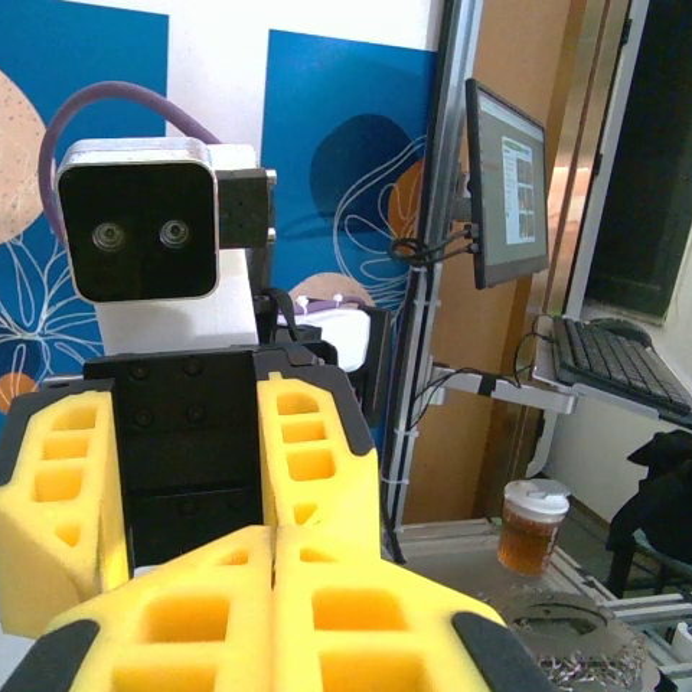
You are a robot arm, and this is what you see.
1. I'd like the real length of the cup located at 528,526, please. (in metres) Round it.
0.15 metres
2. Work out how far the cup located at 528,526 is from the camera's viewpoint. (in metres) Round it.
0.85 metres
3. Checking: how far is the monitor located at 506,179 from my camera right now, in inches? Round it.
28 inches
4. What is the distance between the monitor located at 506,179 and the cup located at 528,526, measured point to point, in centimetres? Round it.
51 centimetres
